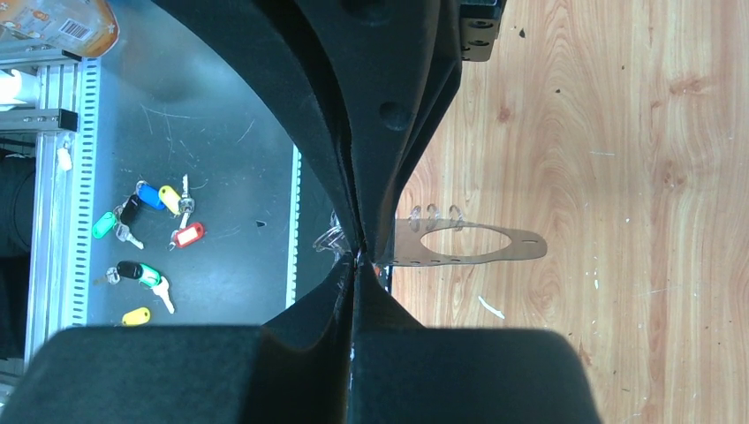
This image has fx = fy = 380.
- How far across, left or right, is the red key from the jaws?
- From here, 9.4 in left.
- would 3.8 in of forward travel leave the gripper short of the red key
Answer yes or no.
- yes
